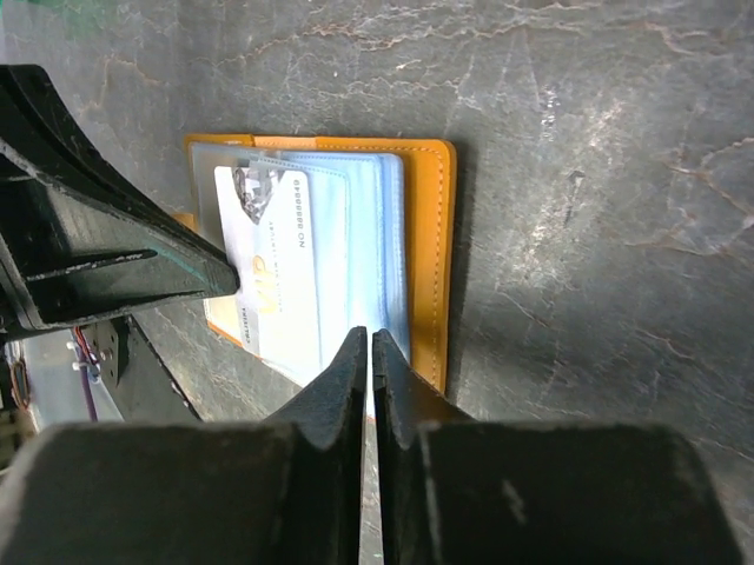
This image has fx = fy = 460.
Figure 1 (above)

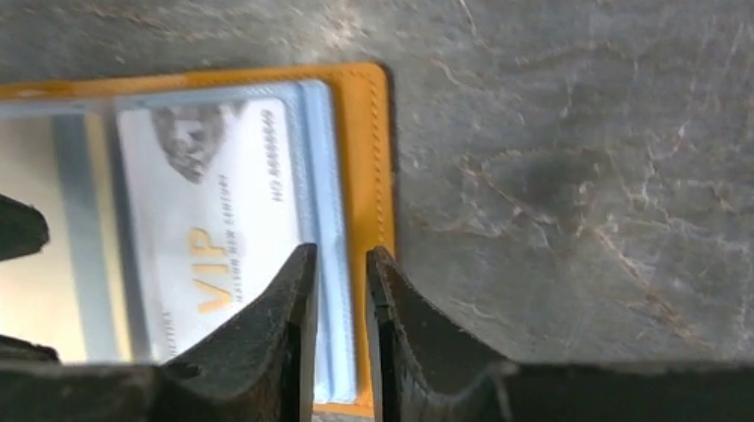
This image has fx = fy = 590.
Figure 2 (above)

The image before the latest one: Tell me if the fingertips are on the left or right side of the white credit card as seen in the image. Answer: right
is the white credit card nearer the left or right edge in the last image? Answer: left
